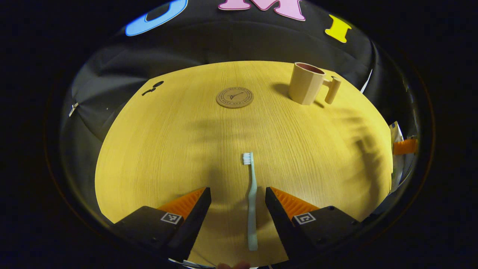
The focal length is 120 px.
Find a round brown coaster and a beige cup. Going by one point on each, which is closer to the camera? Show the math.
Round brown coaster: at (234, 97), depth ≈ 27.8 cm
Beige cup: at (306, 83), depth ≈ 20.1 cm
Compare the depths: 20.1 < 27.8
Answer: beige cup
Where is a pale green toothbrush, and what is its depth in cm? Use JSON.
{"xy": [251, 198], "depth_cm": 14.3}
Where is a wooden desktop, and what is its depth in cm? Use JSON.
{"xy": [168, 141], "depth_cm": 20.7}
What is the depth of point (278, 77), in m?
0.352
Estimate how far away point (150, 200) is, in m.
0.135
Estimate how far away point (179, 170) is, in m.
0.173
